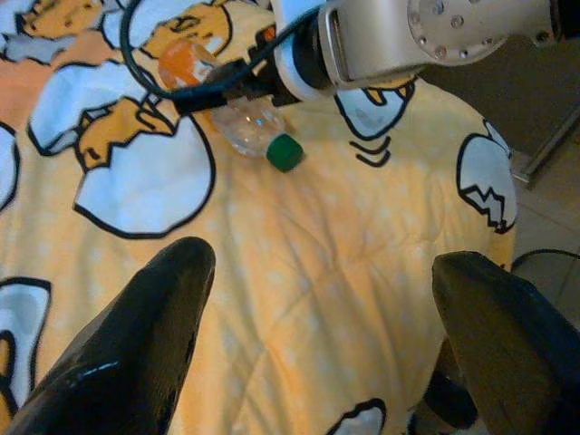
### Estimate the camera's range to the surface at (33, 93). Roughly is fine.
Around 37 centimeters.

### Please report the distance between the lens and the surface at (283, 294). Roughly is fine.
That's 26 centimeters.

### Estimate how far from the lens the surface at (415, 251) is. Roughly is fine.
I'd say 30 centimeters.

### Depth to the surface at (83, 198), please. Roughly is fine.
It's about 29 centimeters away.

